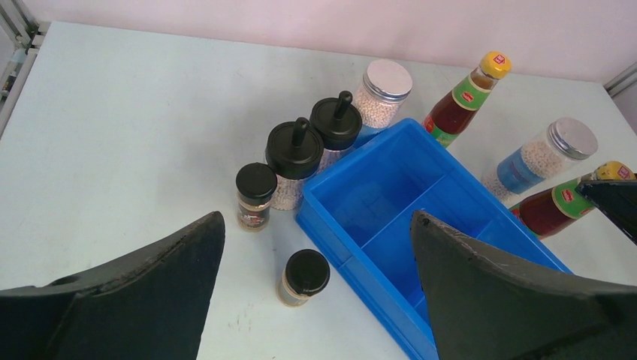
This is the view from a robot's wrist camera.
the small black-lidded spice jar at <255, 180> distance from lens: 322mm
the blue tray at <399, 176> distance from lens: 483mm
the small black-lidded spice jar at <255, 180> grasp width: 33mm
